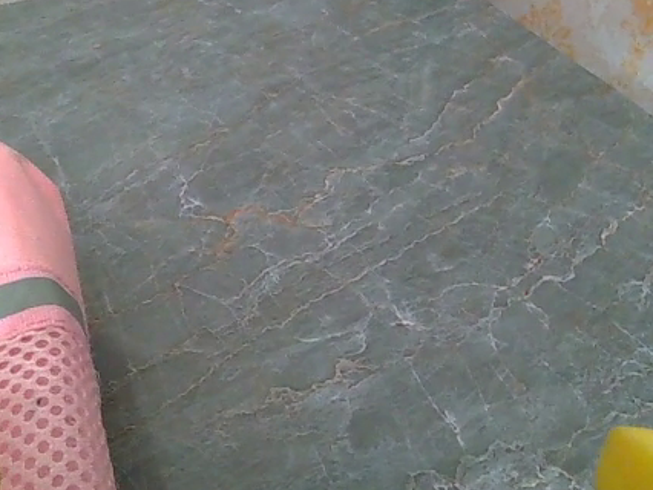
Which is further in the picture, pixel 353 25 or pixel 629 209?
pixel 353 25

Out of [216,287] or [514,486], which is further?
[216,287]

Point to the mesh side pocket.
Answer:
(31, 449)

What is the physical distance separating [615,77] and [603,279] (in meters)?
0.19

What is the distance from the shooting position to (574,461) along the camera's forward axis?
0.17 m

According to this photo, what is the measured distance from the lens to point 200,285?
0.715ft

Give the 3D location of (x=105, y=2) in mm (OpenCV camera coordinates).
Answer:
(-146, -160, 383)

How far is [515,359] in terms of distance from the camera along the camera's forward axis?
198 mm

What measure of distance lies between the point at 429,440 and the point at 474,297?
2.25 inches

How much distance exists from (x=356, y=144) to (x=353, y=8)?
0.458ft

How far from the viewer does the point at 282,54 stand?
0.33 meters

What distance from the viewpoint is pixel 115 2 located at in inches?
15.06

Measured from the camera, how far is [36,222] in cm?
15.1

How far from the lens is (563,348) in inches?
7.90

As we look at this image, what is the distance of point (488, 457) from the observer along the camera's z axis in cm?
17.5

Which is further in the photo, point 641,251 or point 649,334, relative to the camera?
point 641,251

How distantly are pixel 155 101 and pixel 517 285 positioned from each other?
19.7 cm

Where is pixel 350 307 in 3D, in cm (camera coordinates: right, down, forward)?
(0.8, 2.2, 21.2)
